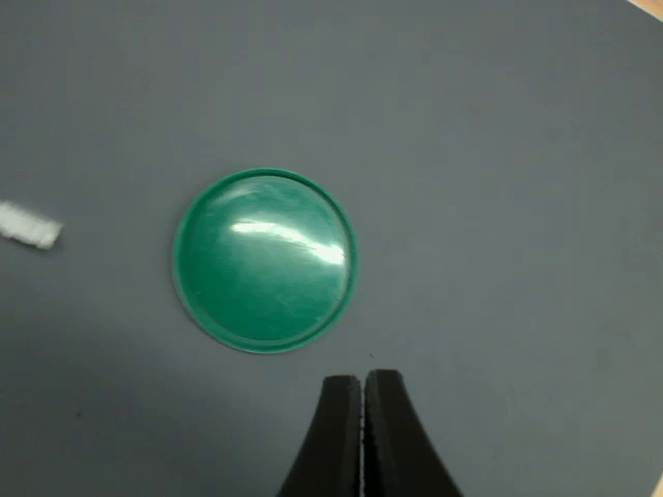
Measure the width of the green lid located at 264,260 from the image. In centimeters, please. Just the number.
8.7

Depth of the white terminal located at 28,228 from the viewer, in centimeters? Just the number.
28.8

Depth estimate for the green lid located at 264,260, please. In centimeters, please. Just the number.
30.0

